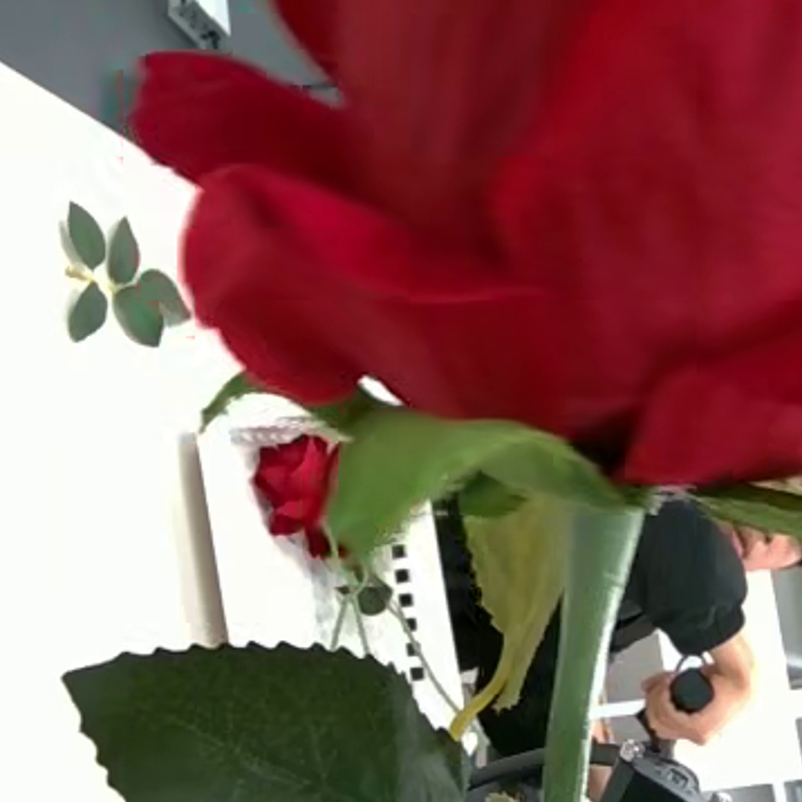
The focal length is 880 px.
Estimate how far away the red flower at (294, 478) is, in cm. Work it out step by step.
True size ≈ 8.3 cm
Opposite edges: (290, 534), (297, 438)
Size in pixels = √((297 − 290)² + (534 − 438)²) = 96 px
Depth = focal length × true size / size in pixels = 880 × 8.3 / 96 = 76.1 cm
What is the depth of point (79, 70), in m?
1.88
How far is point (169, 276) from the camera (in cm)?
67.6
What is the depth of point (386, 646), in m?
0.90
